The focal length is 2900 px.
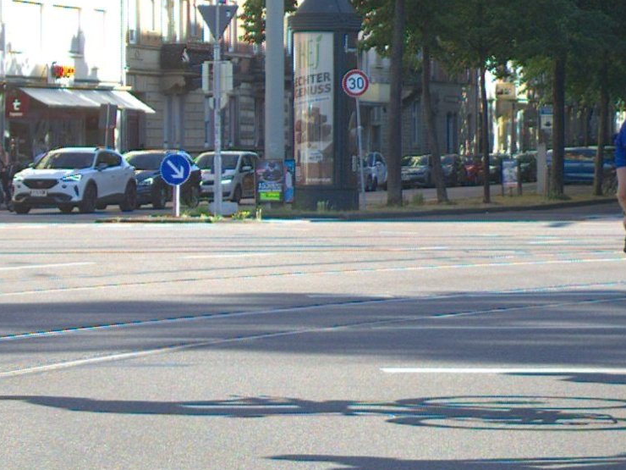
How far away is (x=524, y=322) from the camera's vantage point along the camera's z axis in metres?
20.9

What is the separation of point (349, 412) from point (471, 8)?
63.5 metres

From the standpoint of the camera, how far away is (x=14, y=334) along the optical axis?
63.9 feet

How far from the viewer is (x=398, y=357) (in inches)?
702

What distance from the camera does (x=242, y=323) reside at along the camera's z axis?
2067 centimetres

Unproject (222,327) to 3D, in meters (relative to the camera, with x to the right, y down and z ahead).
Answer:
(-0.63, 0.64, 20.32)

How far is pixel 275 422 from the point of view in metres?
14.2

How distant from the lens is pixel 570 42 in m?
78.8

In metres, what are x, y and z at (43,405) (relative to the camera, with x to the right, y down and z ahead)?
(-1.38, 0.86, 14.83)

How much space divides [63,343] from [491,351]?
2.75 meters

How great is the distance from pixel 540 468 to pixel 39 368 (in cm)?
506

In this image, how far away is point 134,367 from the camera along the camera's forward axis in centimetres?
1694

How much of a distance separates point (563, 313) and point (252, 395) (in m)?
6.67

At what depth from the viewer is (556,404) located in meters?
15.3

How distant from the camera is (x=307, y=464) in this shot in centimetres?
1252

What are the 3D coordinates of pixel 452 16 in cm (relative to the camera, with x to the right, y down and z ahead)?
(365, -570, 7608)
